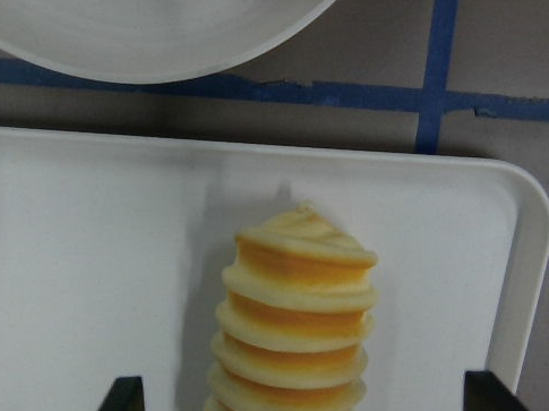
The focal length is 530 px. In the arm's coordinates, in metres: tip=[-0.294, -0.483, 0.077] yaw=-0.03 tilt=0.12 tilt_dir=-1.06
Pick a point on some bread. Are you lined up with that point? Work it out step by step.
Bread: at (293, 332)
Spot straight below the gripper: (287, 332)
Error right in the image ≈ 0.003 m
Error up in the image ≈ 0.000 m
Image right, in the arm's axes = (cos(yaw), sin(yaw)) = (cos(-0.03), sin(-0.03)) = (1.000, -0.030)
Image up, in the arm's axes = (-sin(yaw), cos(yaw)) = (0.030, 1.000)
Move = error right · image right + error up · image up = 0.003 · (1.000, -0.030) + 0.000 · (0.030, 1.000) = (0.003, 0.000) m
Goal = tip + move = (-0.294, -0.483) + (0.003, 0.000) = (-0.291, -0.483) m
Distance to move = √(0.003² + 0.000²) = 0.003 m
Lined up (within 0.02 m)? 0.003 < 0.02, so yes
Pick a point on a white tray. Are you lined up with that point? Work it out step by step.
White tray: at (33, 298)
Spot straight below the gripper: (287, 332)
Error right in the image ≈ -0.107 m
Error up in the image ≈ 0.000 m
Image right, in the arm's axes = (cos(yaw), sin(yaw)) = (cos(-0.03), sin(-0.03)) = (1.000, -0.030)
Image up, in the arm's axes = (-sin(yaw), cos(yaw)) = (0.030, 1.000)
Move = error right · image right + error up · image up = -0.107 · (1.000, -0.030) + 0.000 · (0.030, 1.000) = (-0.107, 0.003) m
Goal = tip + move = (-0.294, -0.483) + (-0.107, 0.003) = (-0.401, -0.480) m
Distance to move = √((-0.107)² + 0.003²) = 0.107 m
Lined up (within 0.02 m)? 0.107 ≥ 0.02, so no
